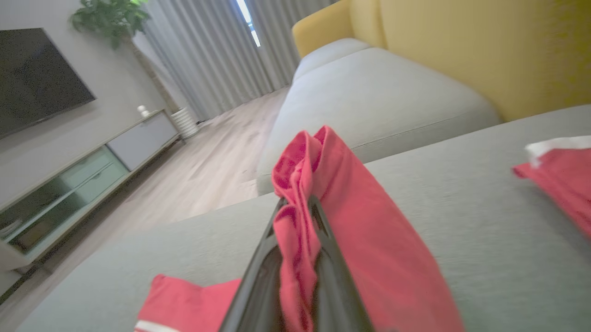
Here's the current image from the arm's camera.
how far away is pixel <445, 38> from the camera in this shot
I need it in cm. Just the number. 59.4
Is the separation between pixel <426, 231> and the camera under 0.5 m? yes
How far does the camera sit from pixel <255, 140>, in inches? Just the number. 74.0
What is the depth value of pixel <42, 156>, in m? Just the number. 1.773
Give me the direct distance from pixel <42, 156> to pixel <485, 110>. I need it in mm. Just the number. 2801
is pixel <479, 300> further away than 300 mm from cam no
